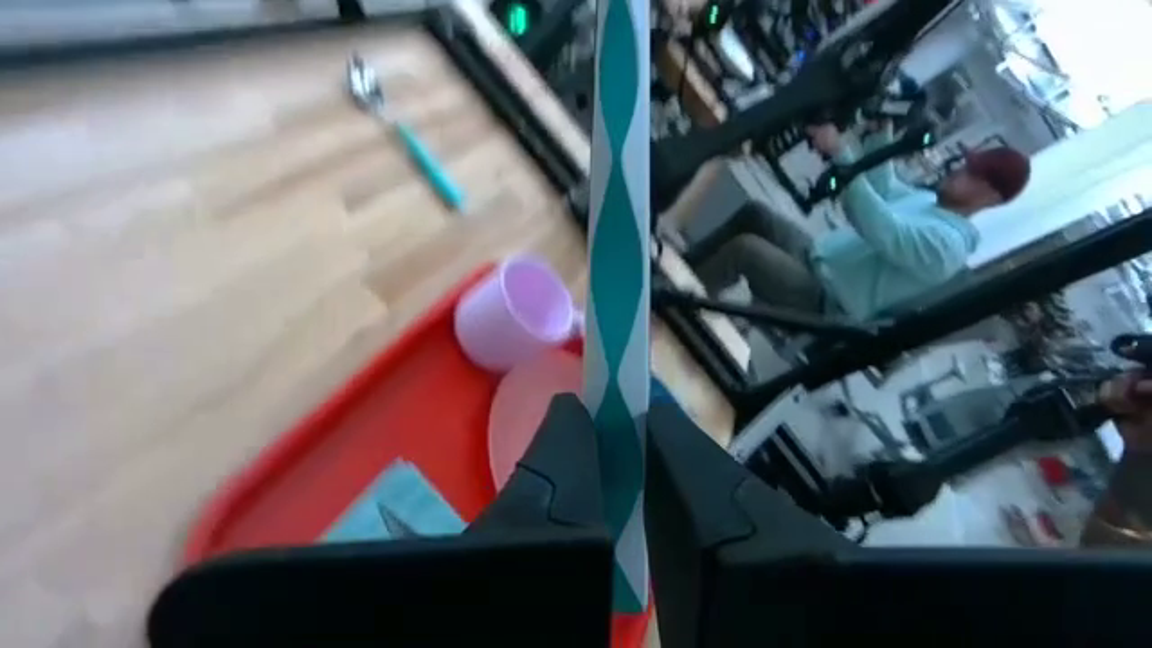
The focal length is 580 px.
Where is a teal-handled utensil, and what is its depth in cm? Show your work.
Location: (366, 89)
Endpoints: (349, 64), (456, 209)
Span in pixels = √((456 − 349)² + (209 − 64)²) = 180 px
Physical span ≈ 19.1 cm
Distance = focal length × physical span ÷ span in pixels = 580 × 19.1 ÷ 180 = 61.5 cm
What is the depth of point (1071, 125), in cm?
313.6
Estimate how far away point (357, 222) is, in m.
0.55
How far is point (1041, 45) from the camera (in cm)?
314.7
